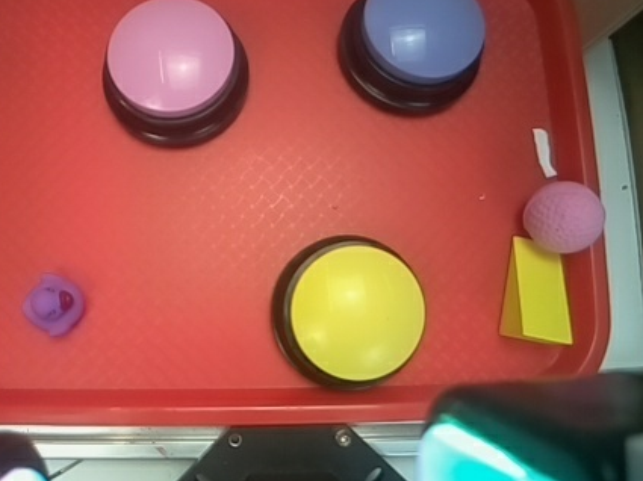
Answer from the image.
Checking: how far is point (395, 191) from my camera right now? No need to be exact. Estimated at 34 centimetres.
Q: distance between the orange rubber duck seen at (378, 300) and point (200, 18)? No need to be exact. This photo doesn't show any orange rubber duck.
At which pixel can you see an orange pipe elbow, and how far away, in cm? I can't see the orange pipe elbow here.
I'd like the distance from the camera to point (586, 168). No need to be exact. 36 centimetres or so.
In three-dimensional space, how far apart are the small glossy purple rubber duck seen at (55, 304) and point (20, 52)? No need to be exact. That's roughly 18 centimetres.
